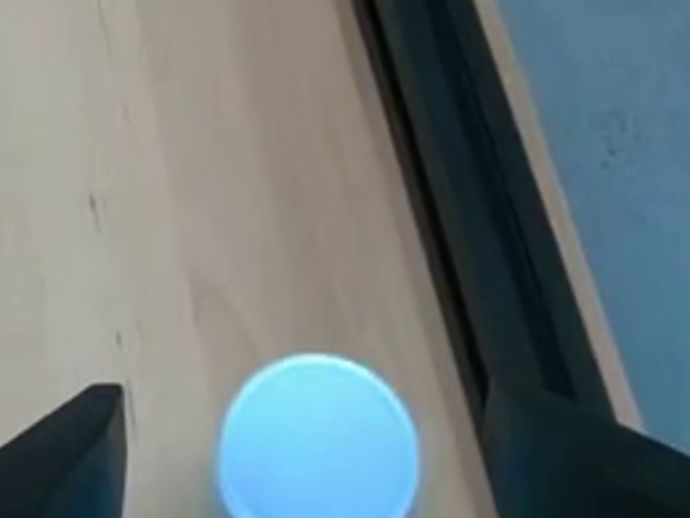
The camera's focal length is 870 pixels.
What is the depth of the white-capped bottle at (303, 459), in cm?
11.5
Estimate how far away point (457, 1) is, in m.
0.191
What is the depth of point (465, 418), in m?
0.175
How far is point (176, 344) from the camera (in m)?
0.176
